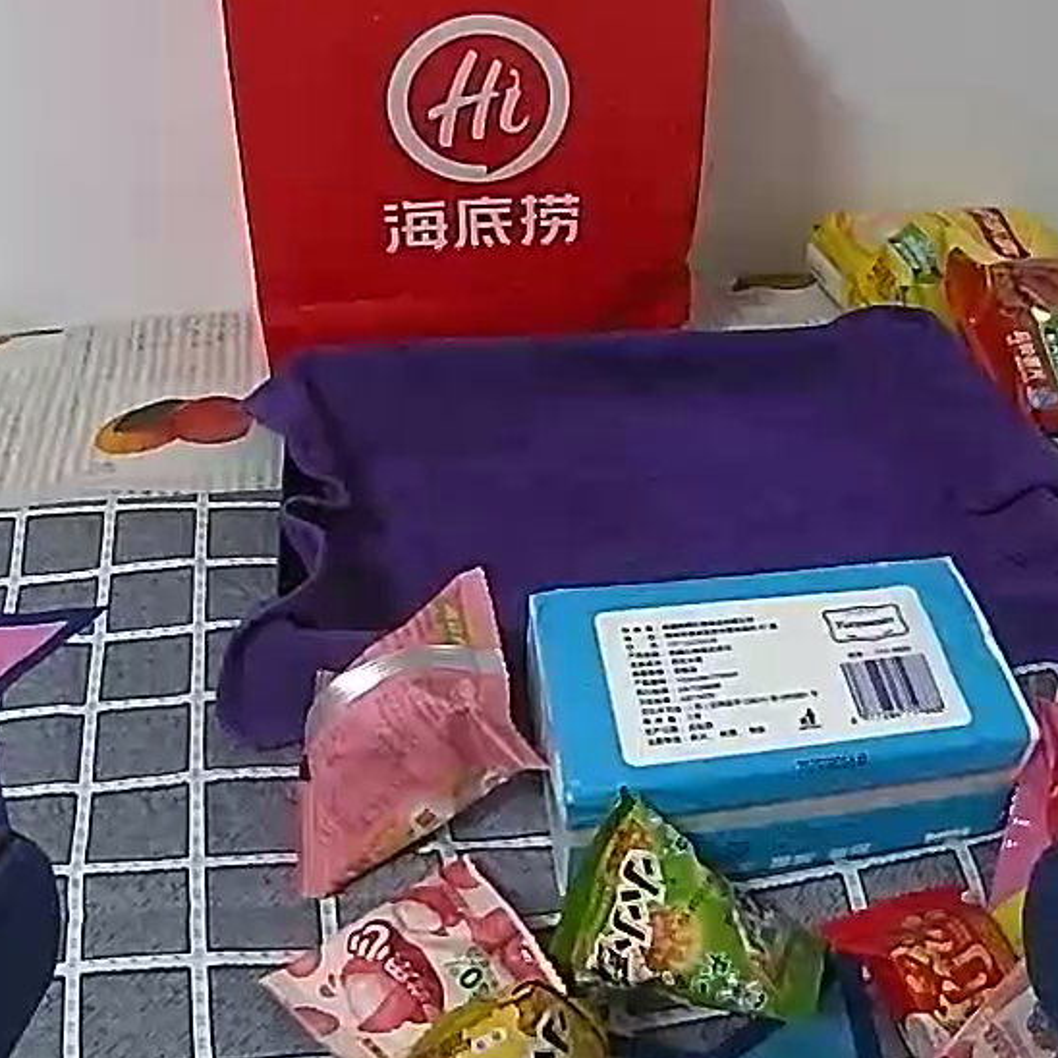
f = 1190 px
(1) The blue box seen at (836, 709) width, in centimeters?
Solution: about 9.8 centimeters
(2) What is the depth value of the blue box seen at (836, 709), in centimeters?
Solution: about 35.8 centimeters
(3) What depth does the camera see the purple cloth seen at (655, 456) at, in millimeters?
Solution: about 556 millimeters
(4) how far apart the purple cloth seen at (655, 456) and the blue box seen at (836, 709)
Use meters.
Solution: about 0.219 meters
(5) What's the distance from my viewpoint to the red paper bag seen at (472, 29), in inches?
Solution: about 19.7 inches
